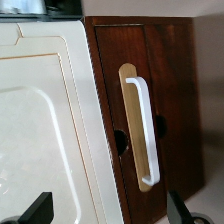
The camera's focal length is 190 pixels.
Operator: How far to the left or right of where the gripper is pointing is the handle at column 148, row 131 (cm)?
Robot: 4.8 right
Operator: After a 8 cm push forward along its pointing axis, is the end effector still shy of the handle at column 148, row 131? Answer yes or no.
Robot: Yes
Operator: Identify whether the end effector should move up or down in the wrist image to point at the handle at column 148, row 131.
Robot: up
